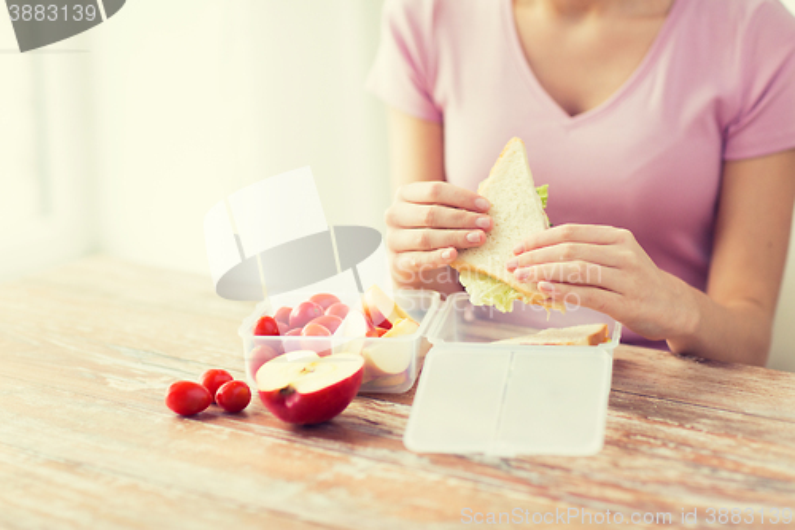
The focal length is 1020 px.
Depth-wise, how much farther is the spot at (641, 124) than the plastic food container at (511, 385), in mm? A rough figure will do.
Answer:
241mm.
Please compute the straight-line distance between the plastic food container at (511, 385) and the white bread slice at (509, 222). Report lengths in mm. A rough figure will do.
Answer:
156mm.
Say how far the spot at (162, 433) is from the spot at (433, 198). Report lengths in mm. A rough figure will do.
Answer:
269mm.
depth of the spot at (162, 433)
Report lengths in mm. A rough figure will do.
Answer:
710mm.
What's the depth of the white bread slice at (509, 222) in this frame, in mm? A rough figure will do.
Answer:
798mm.
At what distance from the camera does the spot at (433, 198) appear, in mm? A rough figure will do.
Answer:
797mm.
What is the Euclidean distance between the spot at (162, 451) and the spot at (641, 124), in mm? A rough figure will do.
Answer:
520mm.
